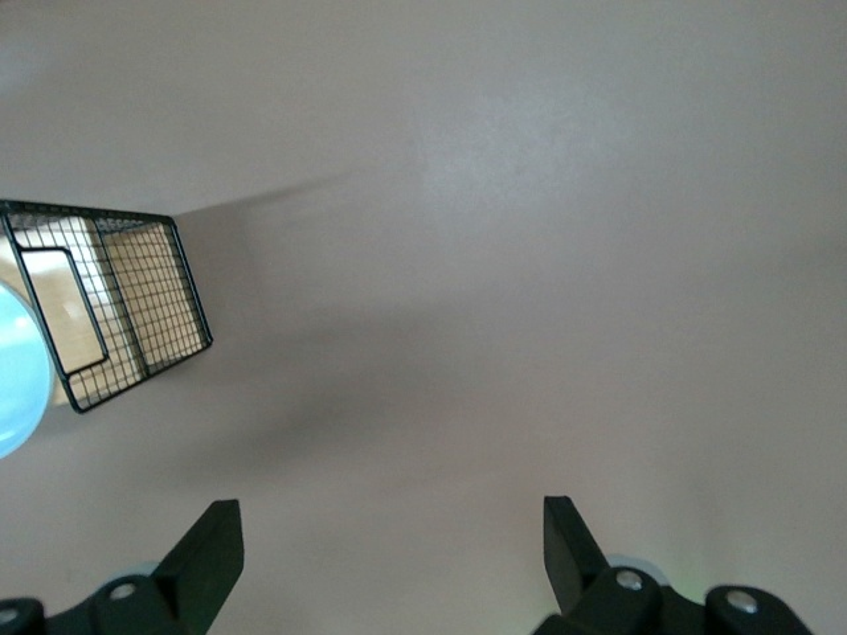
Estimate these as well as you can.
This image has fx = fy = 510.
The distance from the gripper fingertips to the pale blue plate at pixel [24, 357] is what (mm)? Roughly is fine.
~442 mm.
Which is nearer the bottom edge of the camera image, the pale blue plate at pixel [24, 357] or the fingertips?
The fingertips.
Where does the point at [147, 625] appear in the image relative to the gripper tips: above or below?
Below.
